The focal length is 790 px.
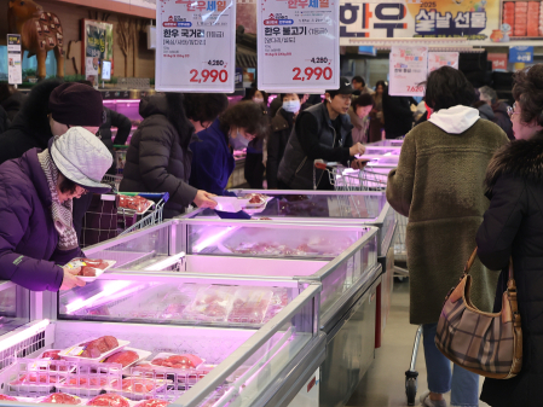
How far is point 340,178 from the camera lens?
640 cm

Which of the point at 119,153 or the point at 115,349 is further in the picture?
the point at 119,153

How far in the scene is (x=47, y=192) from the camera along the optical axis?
257cm

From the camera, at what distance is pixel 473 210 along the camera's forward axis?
391 centimetres

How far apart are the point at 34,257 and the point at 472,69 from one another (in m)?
16.1

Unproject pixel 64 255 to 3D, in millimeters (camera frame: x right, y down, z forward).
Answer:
(-739, 186, 2800)

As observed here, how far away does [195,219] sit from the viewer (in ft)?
13.0

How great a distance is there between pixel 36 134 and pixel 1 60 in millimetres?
6338

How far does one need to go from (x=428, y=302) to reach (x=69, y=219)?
80.5 inches

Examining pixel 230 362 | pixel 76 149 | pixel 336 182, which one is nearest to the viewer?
pixel 230 362

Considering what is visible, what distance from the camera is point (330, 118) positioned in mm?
6694

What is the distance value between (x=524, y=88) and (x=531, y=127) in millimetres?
146

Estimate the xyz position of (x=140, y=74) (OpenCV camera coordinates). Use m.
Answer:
(-2.11, -2.09, 12.68)

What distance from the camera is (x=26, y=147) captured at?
10.2 ft

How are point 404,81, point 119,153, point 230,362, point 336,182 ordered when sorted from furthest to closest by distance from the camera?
point 404,81, point 119,153, point 336,182, point 230,362

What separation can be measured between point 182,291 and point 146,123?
1847mm

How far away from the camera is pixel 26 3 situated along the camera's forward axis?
8614 millimetres

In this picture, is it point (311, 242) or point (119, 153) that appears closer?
point (311, 242)

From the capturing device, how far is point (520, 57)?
71.3 feet

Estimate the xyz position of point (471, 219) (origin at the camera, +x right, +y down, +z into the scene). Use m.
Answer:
(0.97, 0.08, 3.91)

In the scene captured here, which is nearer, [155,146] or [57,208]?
[57,208]

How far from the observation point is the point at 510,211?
2772 millimetres

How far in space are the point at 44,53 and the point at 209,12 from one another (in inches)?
181
